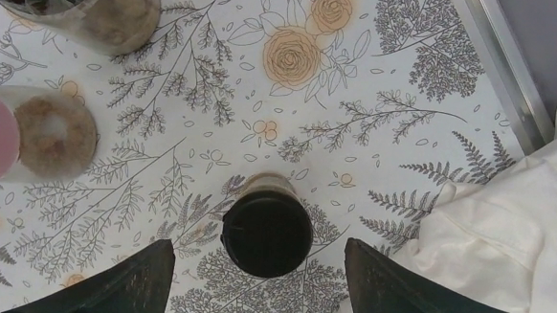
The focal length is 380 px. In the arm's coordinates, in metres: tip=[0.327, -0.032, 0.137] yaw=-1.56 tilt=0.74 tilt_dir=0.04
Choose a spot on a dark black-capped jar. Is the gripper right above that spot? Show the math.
Dark black-capped jar: at (104, 7)
Where the gripper would land: (259, 237)
Error right in the picture ≈ -0.080 m
Error up in the picture ≈ 0.111 m
Picture right, in the arm's axes = (cos(yaw), sin(yaw)) = (cos(-1.56), sin(-1.56)) = (0.011, -1.000)
Picture up, in the arm's axes = (-sin(yaw), cos(yaw)) = (1.000, 0.011)
Move = error right × picture right + error up × picture up = -0.080 × (0.011, -1.000) + 0.111 × (1.000, 0.011) = (0.110, 0.081) m
Goal = tip + move = (0.327, -0.032) + (0.110, 0.081) = (0.437, 0.049) m
Length of the move = √(0.110² + 0.081²) = 0.137 m
Lined up (within 0.02 m)? 0.137 ≥ 0.02, so no
